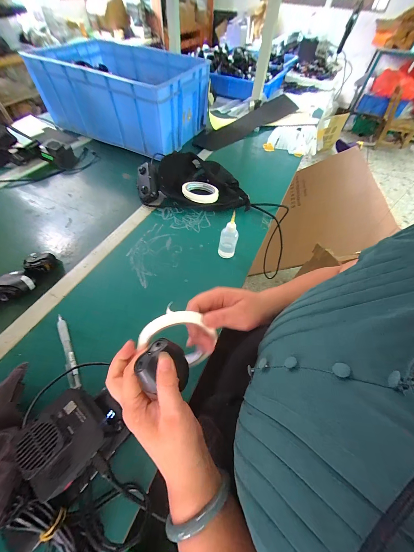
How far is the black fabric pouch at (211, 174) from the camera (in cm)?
56.7
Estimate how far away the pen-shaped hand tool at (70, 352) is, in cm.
33.9
